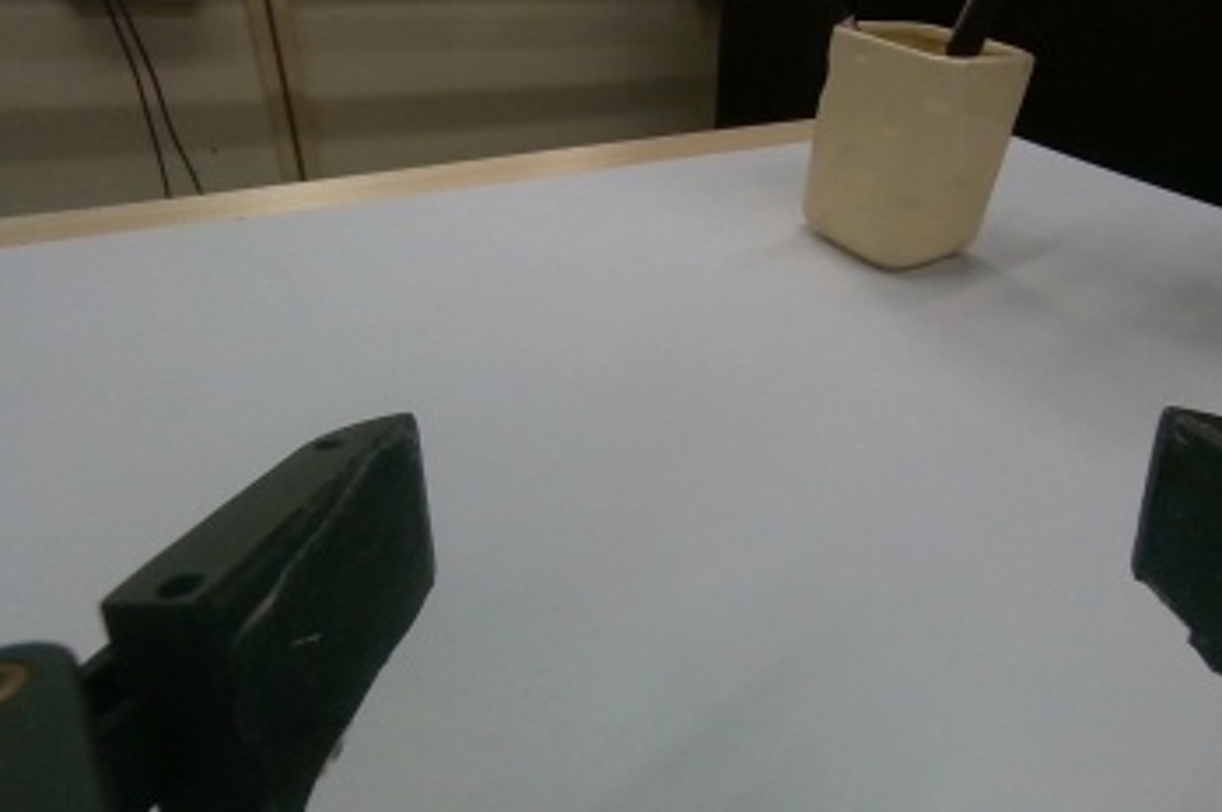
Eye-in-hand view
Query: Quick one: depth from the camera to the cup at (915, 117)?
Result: 35.7 cm.
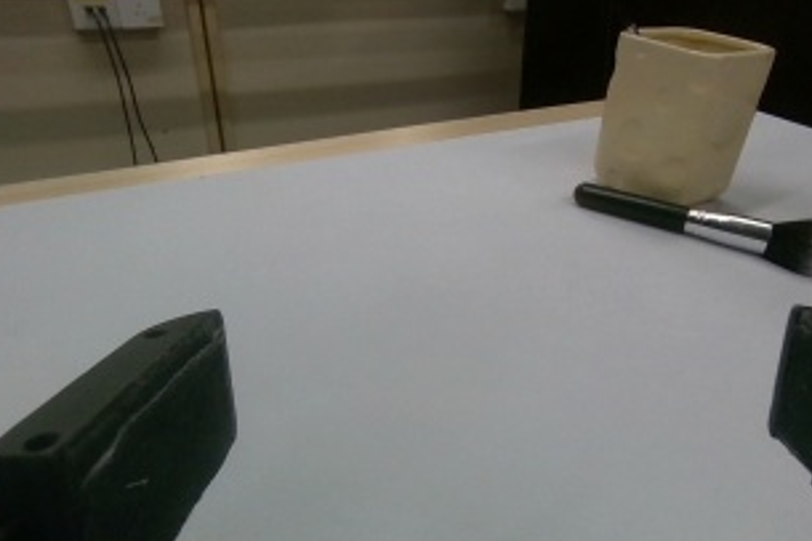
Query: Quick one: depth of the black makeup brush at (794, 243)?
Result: 34.7 cm.
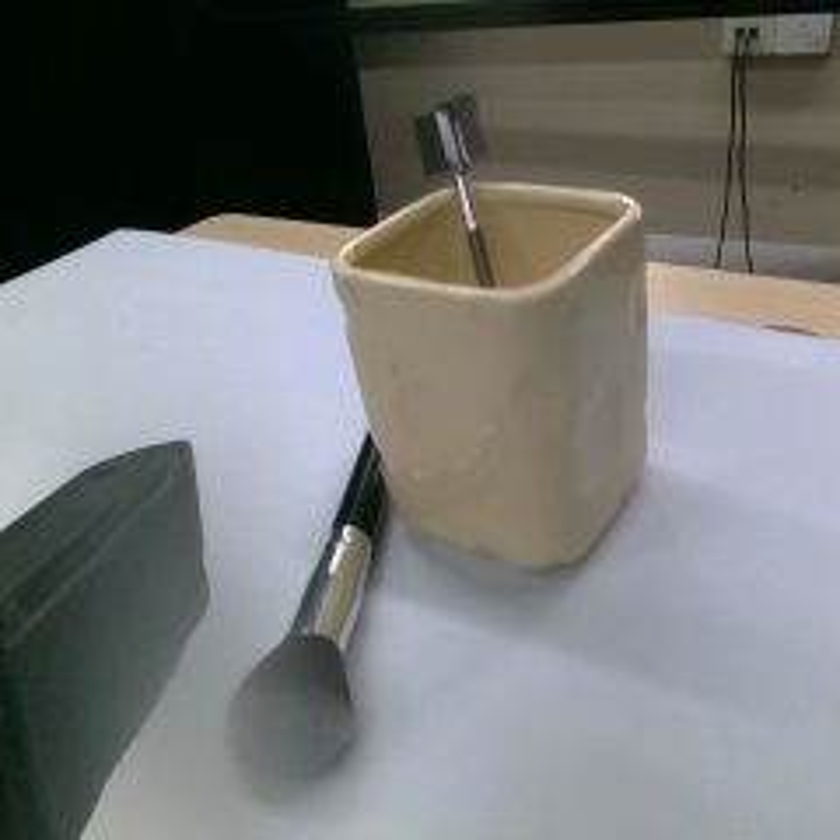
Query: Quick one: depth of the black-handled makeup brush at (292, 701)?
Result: 20.3 cm.
